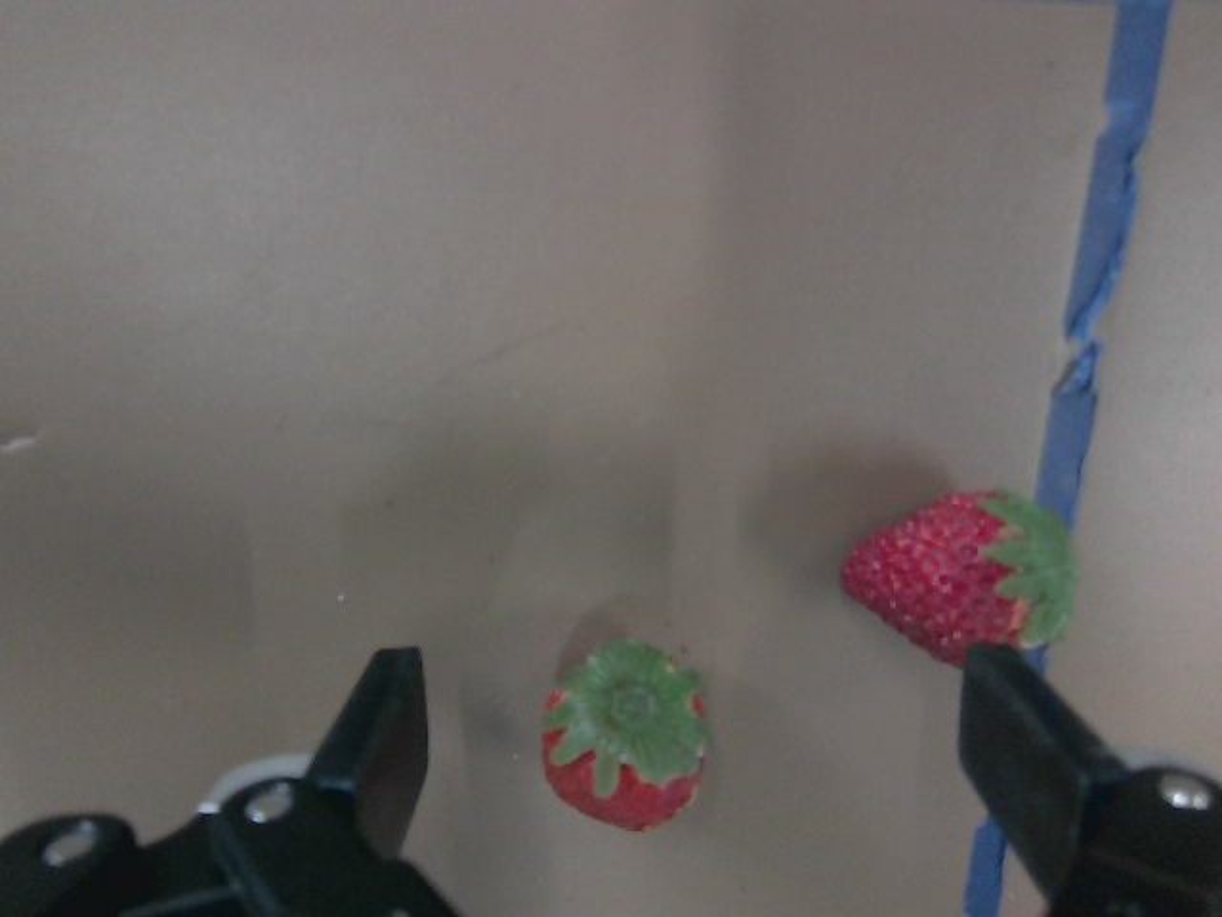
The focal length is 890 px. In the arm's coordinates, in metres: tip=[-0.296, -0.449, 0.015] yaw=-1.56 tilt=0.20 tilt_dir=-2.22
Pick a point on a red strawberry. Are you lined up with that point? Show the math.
Red strawberry: pixel (978, 568)
Spot straight below the gripper: (685, 657)
Offset right in the image ≈ 0.048 m
Offset up in the image ≈ 0.020 m
Image right, in the arm's axes = (cos(yaw), sin(yaw)) = (cos(-1.56), sin(-1.56)) = (0.011, -1.000)
Image up, in the arm's axes = (-sin(yaw), cos(yaw)) = (1.000, 0.011)
Move = offset right · image right + offset up · image up = 0.048 · (0.011, -1.000) + 0.020 · (1.000, 0.011) = (0.021, -0.048) m
Target = tip + move = (-0.296, -0.449) + (0.021, -0.048) = (-0.275, -0.497) m
Distance to move = √(0.021² + (-0.048)²) = 0.052 m
Lined up (within 0.02 m)? 0.052 ≥ 0.02, so no
